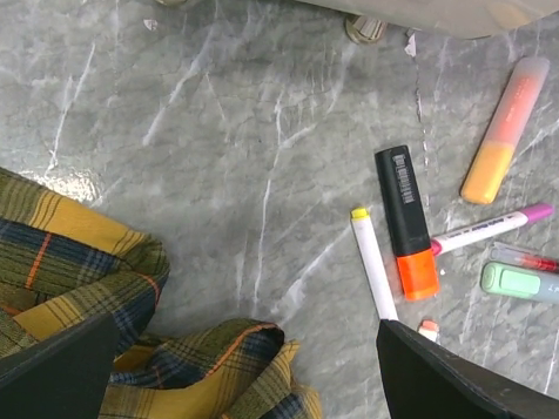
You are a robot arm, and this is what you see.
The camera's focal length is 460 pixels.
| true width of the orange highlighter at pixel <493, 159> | 0.022m. |
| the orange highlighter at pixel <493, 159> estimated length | 0.120m. |
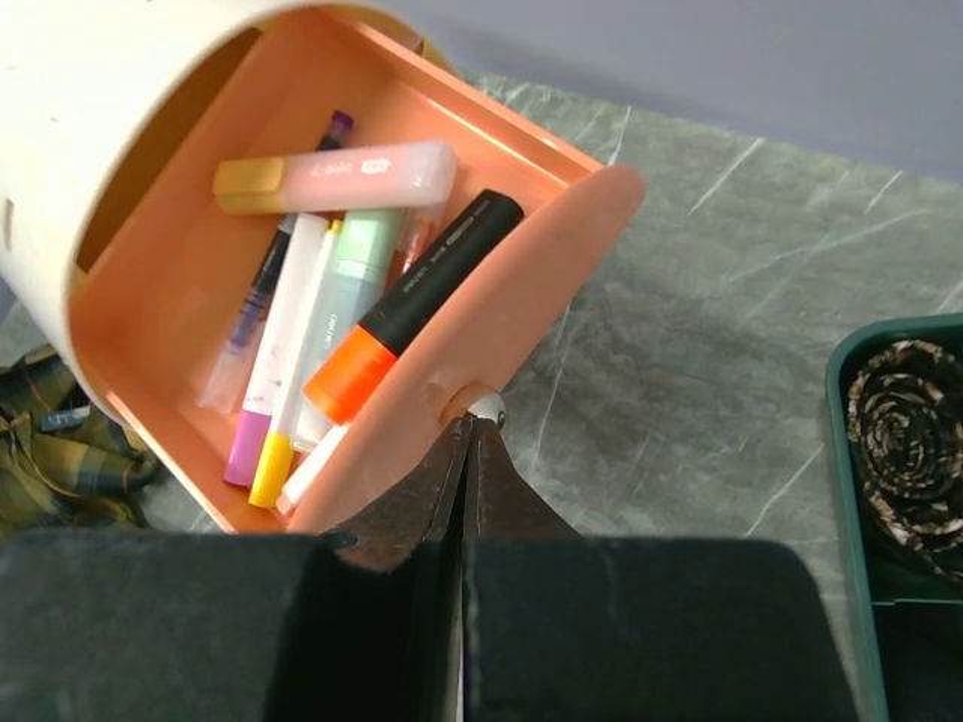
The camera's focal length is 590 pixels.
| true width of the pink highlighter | 0.022m. |
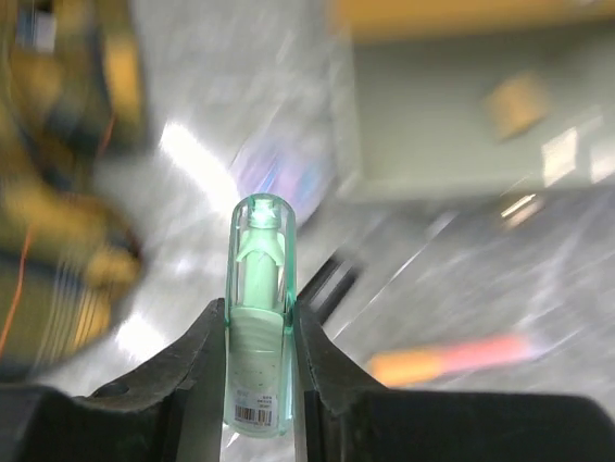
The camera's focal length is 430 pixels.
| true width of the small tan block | 0.046m. |
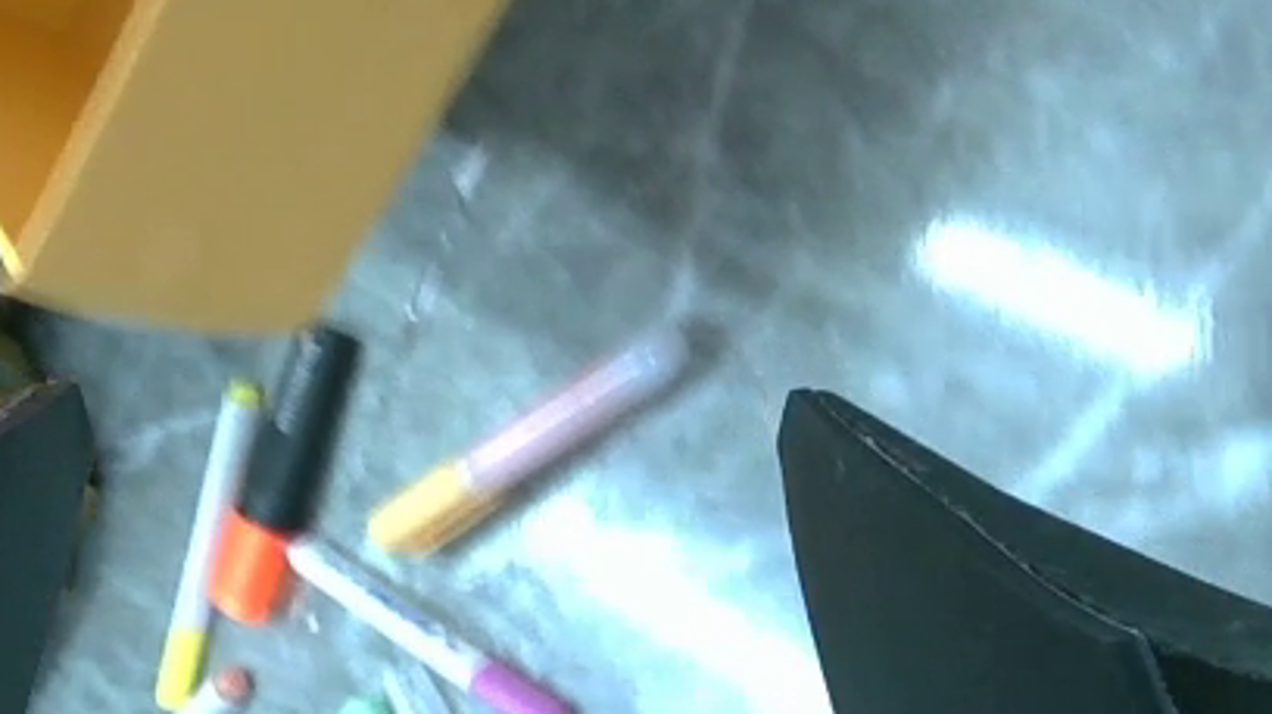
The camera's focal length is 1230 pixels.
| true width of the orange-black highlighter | 0.027m. |
